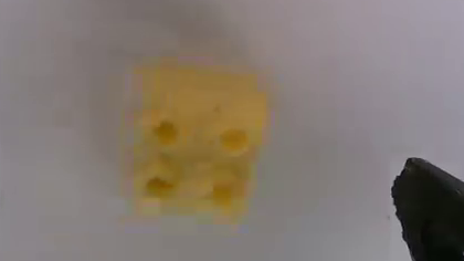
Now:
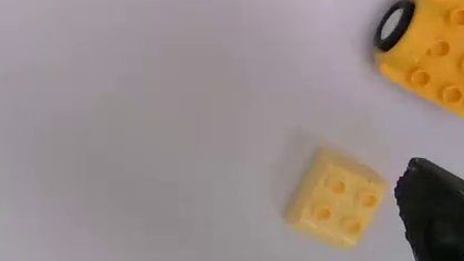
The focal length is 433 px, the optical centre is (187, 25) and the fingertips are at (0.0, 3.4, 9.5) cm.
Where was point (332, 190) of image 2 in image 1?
[156, 141]
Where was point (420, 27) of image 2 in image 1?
out of view
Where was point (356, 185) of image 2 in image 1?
[196, 121]
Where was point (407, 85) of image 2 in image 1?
out of view
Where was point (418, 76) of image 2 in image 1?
out of view
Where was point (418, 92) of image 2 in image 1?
out of view
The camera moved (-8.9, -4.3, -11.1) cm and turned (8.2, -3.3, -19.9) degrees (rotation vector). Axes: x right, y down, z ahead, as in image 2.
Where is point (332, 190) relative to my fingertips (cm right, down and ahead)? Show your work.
In image 1: (156, 141)
Lens distortion: small
Without the rotation = (156, 141) rotated by (-8.2, 3.3, 19.9) degrees = (129, 194)
Disparity in x = 129 - 332 = -203 px
Pixels from centre = 129 - 187 = -58 px
Depth = (focal length · move right - pixels from centre · move ahead) / disparity = (433 · (-8.9) - (-58) · (-11.1)) / (-203) = (-3853.7 - 643.8) / (-203) = -4497.5 / (-203) = 22.2 cm
Right of the camera = (x - centre x) · depth / focal length = (332 - 187) · 22.2 / 433 = 7.4 cm
Down from the camera = (y - centre y) · depth / focal length = (190 - 25) · 22.2 / 433 = 8.5 cm
From the fingertips = (right, down, depth) - fingertips = (7.4, 8.5, 22.2) - (0.0, 3.4, 9.5) = (7.4, 5.1, 12.7) cm
Would the fingertips close on that exact spot? no
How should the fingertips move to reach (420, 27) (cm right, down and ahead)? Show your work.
In image 1: out of view, so can't triangulate
Depth by eye ≈ 19.4 cm
Right of the camera = (x - centre x) · depth / focal length = (420 - 187) · 19.4 / 433 = 10.4 cm
Down from the camera = (y - centre y) · depth / focal length = (27 - 25) · 19.4 / 433 = 0.1 cm
From the fingertips = (right, down, depth) - fingertips = (10.4, 0.1, 19.4) - (0.0, 3.4, 9.5) = (10.4, -3.3, 9.9) cm
Would the fingertips close on that exact spot? no
